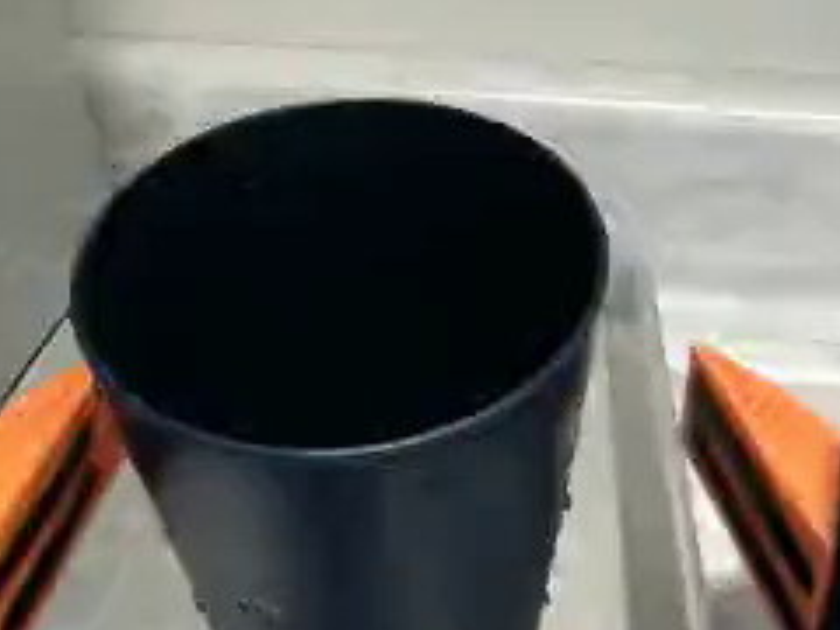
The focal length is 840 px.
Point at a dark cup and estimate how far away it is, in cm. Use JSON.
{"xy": [337, 302], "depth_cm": 19.0}
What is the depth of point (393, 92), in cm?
35.6
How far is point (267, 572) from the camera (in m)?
0.127
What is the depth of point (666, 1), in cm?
33.4
